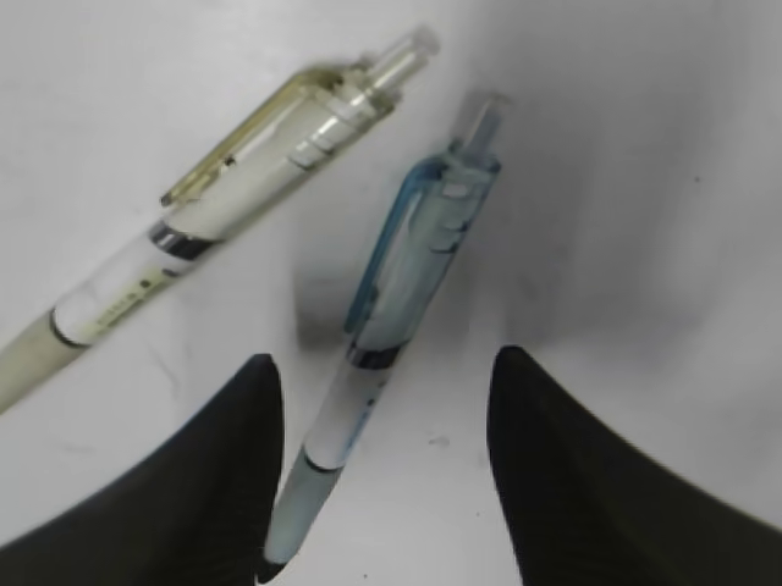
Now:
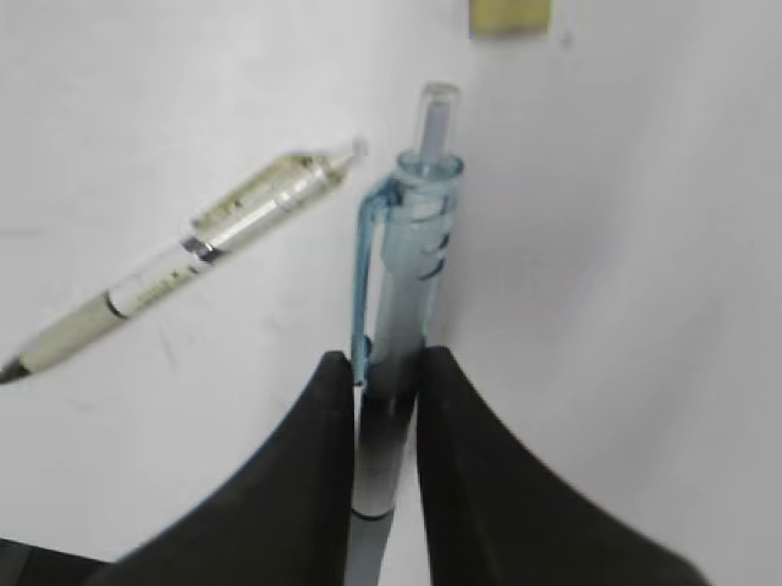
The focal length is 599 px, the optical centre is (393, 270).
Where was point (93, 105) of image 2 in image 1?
out of view
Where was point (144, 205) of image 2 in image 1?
[71, 182]
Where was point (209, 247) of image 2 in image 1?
[189, 236]
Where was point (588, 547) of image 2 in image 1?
on the gripper
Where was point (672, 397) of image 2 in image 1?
out of view
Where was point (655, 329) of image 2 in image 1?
out of view
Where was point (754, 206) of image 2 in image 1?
out of view
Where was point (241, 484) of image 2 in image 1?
on the gripper
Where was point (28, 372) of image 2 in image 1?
out of view
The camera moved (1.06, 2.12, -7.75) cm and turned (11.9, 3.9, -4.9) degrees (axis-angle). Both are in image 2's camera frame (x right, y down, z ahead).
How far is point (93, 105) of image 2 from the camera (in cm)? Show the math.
Same point in image 1: out of view, so can't triangulate
Depth by eye: about 17.4 cm
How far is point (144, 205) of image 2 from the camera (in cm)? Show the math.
Same point in image 1: (71, 182)
Lens distortion: small
Corrected for the turn = (71, 182) rotated by (-11.9, -3.9, 4.9) degrees = (25, 276)
Disparity in x = 25 - 144 = -119 px
Pixels from centre = 25 - 393 = -368 px
Depth = (focal length * move right - pixels from centre * move ahead) / disparity = (599 * 1.06 - (-368) * (-7.75)) / (-119) = (634.94 - 2852) / (-119) = -2217.06 / (-119) = 18.6 cm
